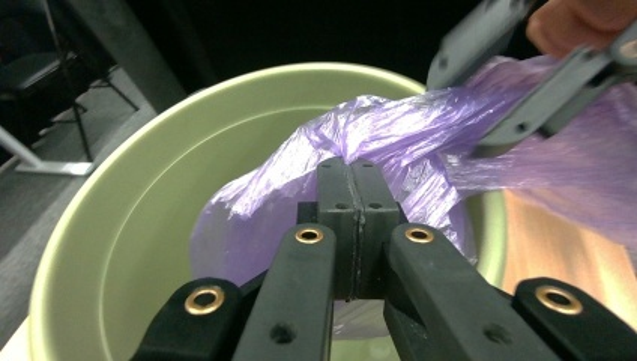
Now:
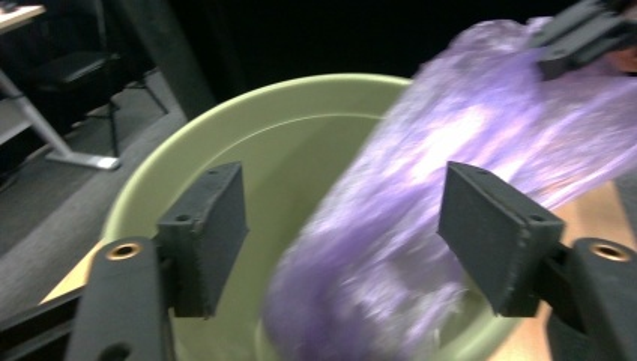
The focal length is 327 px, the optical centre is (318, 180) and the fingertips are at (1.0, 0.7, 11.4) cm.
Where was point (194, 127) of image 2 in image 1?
[137, 141]
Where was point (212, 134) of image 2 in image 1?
[159, 146]
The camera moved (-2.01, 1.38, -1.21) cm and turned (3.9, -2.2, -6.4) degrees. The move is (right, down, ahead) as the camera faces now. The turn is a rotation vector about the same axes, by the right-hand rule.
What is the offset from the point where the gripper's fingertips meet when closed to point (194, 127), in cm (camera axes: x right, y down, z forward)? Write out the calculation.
In image 1: (137, 141)
Lens distortion: small
Without the rotation = (137, 141) rotated by (-3.9, 2.2, 6.4) degrees = (158, 145)
Shift in x = 158 − 194 = -36 px
Pixels from centre = 158 − 318 = -160 px
Depth = (focal length × move right − pixels from centre × move ahead) / shift = (327 × (-2.01) − (-160) × (-1.21)) / (-36) = (-657.27 − 193.6) / (-36) = -850.87 / (-36) = 23.6 cm
Right of the camera = (x − centre x) × depth / focal length = (194 − 318) × 23.6 / 327 = -8.9 cm
Down from the camera = (y − centre y) × depth / focal length = (127 − 180) × 23.6 / 327 = -3.8 cm
Offset = (right, down, depth) − fingertips = (-8.9, -3.8, 23.6) − (1.0, 0.7, 11.4) = (-9.9, -4.5, 12.2) cm
If I closed now, would that point be between the fingertips? no
